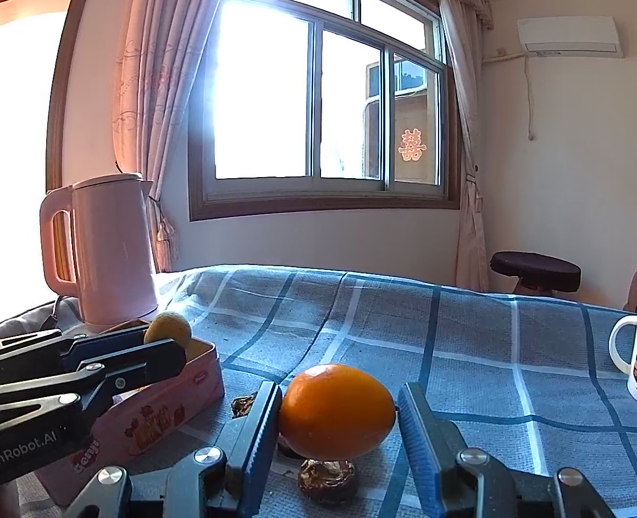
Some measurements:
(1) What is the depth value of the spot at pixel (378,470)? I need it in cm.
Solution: 19.3 cm
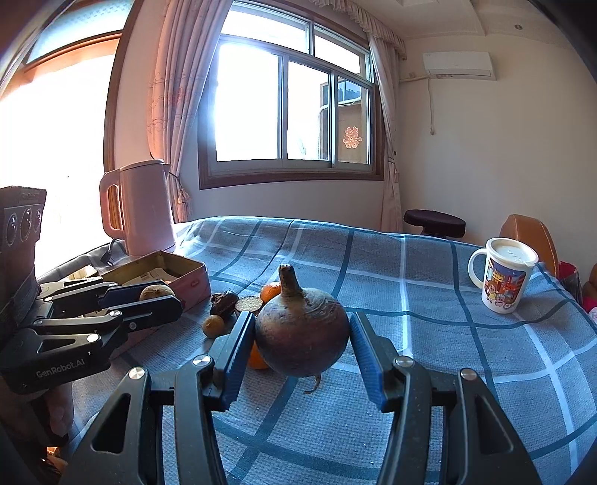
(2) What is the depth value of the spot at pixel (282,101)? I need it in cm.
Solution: 135.8 cm
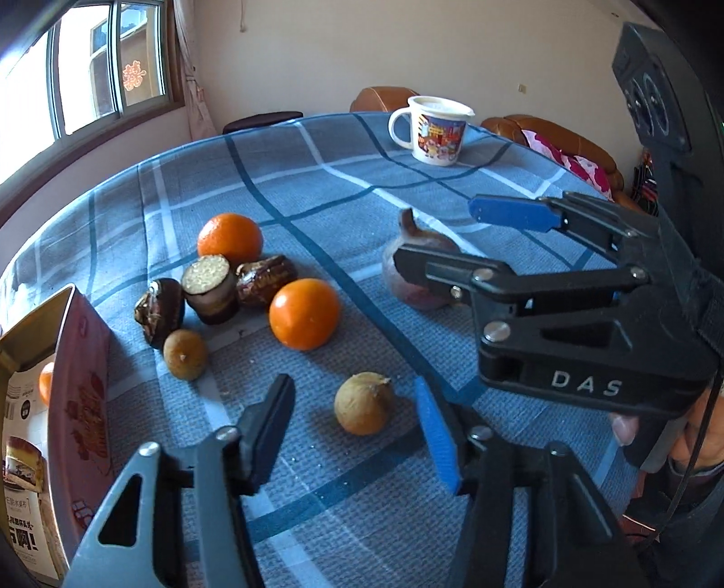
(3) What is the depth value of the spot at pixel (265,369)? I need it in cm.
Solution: 14.0 cm
